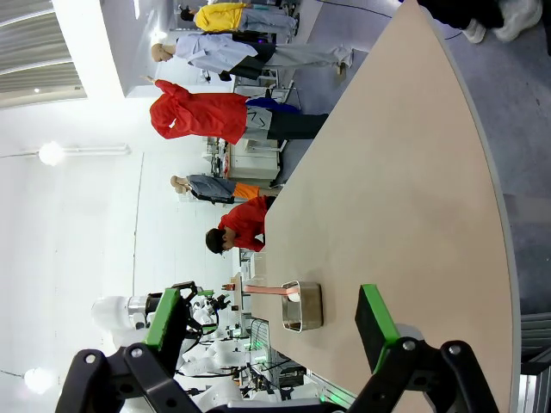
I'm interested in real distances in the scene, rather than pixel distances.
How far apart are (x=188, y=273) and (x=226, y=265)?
0.66 m

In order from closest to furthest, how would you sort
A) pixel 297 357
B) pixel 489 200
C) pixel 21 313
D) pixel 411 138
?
pixel 489 200, pixel 411 138, pixel 297 357, pixel 21 313

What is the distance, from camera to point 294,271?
3.070ft

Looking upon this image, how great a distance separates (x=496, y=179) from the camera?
26.3 cm

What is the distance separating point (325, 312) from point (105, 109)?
4724mm

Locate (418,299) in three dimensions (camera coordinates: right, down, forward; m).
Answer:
(0.189, 0.116, 0.374)

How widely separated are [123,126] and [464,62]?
476.5 centimetres

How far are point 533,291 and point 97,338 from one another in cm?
497.2

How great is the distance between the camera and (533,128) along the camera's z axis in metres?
0.88

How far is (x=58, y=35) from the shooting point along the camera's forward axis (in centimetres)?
306.4

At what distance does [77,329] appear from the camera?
3.79 metres

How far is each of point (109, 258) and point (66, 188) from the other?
1.45 metres

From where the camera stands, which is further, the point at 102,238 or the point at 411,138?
the point at 102,238

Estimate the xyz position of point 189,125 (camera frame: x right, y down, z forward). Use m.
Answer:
(-0.754, -0.764, 2.581)

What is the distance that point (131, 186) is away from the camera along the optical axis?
485.4 cm

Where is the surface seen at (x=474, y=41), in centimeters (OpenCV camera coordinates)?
(94.1, -81.1, 110.3)

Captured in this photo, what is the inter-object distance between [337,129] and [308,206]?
0.798ft

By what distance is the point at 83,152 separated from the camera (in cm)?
462.0

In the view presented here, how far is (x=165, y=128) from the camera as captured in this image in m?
2.61

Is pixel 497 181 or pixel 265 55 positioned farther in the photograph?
pixel 265 55

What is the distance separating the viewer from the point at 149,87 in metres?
4.24

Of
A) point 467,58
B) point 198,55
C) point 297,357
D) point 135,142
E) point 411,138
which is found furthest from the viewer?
point 135,142

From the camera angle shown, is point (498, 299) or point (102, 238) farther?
point (102, 238)
